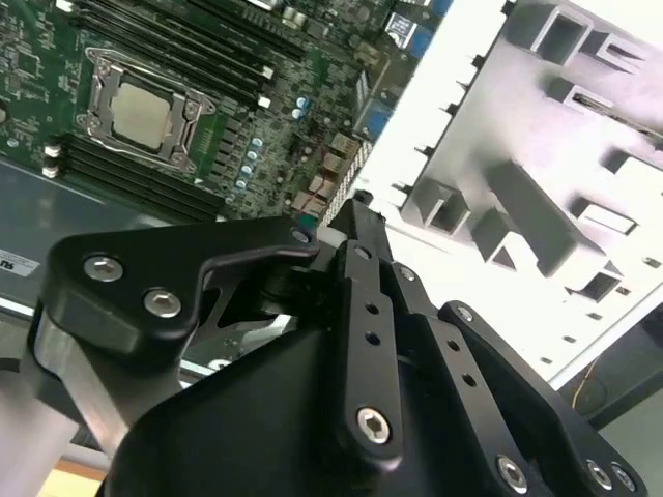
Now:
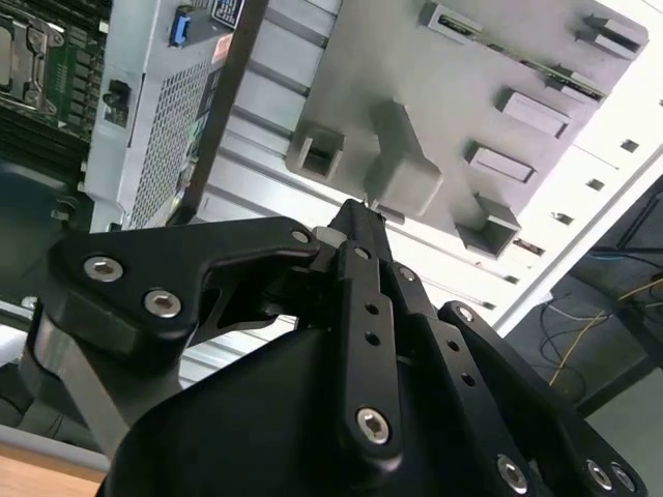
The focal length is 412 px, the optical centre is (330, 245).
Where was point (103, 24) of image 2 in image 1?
[261, 97]
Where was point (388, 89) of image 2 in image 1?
[507, 152]
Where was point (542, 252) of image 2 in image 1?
[628, 292]
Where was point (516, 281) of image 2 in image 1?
[599, 317]
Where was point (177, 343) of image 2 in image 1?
on the gripper
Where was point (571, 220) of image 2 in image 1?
[658, 264]
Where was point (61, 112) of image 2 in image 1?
[200, 170]
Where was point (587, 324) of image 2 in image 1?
hidden
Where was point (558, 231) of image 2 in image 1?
[647, 274]
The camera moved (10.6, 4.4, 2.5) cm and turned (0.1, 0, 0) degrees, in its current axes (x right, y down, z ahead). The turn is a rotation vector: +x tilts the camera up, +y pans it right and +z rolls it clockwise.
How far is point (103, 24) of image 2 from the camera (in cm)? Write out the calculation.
Match in image 1: (261, 97)
Lens distortion: small
Without the rotation = (261, 97) rotated by (-0.1, 0, 0) degrees = (261, 98)
Disparity in x = 261 - 103 = 158 px
Pixels from centre = 261 - 330 = -69 px
Depth = (focal length * move right - pixels from centre * move ahead) / disparity = (412 * 10.6 - (-69) * 2.5) / 158 = (4367.2 - (-172.5)) / 158 = 4539.7 / 158 = 28.7 cm
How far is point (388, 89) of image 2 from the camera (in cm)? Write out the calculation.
Match in image 1: (507, 152)
Lens distortion: small
Without the rotation = (507, 152) rotated by (-0.1, 0, 0) degrees = (507, 153)
Disparity in x = 507 - 388 = 119 px
Pixels from centre = 507 - 330 = 177 px
Depth = (focal length * move right - pixels from centre * move ahead) / disparity = (412 * 10.6 - 177 * 2.5) / 119 = (4367.2 - 442.5) / 119 = 3924.7 / 119 = 33.0 cm
